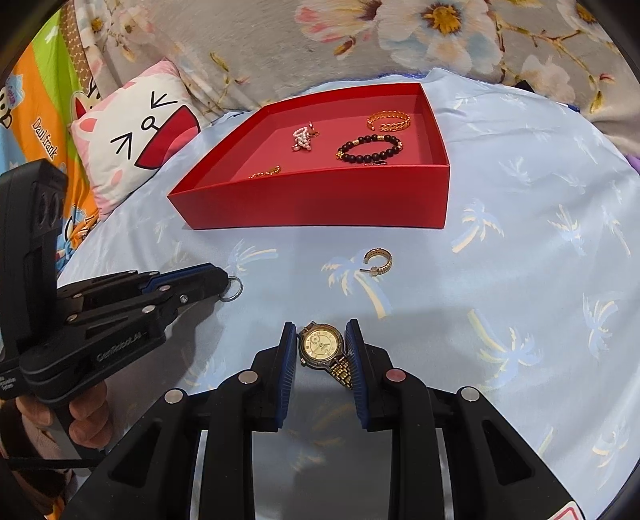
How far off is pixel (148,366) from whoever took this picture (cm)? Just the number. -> 14.5
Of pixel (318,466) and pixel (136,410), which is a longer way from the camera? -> pixel (136,410)
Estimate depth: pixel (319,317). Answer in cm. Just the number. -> 14.0
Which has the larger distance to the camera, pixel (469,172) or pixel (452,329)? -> pixel (469,172)
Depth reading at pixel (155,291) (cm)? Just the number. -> 10.9
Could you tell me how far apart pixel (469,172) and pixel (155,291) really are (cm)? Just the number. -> 25.3
